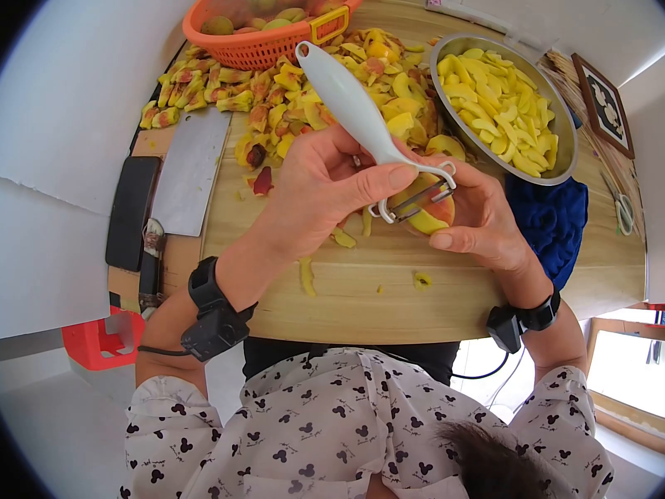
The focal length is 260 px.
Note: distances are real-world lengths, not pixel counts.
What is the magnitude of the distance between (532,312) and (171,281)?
43.9 cm

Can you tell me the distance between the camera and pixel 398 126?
23.9cm

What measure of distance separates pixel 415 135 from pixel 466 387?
1.221 metres

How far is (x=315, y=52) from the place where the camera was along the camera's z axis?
0.440 ft

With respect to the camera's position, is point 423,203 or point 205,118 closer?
point 423,203

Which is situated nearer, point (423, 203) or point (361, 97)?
point (361, 97)

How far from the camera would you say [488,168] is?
28.5 cm

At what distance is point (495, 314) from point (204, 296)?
304mm

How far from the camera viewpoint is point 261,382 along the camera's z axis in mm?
399

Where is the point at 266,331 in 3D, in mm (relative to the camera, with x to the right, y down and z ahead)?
(-77, 94, 277)

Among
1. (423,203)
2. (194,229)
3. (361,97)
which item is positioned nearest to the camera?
(361,97)

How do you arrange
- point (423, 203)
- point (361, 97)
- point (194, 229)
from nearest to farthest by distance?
point (361, 97)
point (423, 203)
point (194, 229)

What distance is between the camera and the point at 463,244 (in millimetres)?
178

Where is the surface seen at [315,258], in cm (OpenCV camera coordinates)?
(-1.8, 1.0, 28.3)

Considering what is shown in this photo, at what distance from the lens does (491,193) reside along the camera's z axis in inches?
7.25

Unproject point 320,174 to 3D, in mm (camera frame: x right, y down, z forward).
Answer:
(-8, -49, 165)

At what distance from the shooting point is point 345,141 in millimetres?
167

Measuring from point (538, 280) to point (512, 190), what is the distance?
0.439 ft

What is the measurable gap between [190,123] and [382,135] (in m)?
0.301

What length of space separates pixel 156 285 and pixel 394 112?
348mm

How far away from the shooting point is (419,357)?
0.437 m

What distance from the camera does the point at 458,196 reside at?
0.215 metres

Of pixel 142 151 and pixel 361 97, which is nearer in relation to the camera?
pixel 361 97
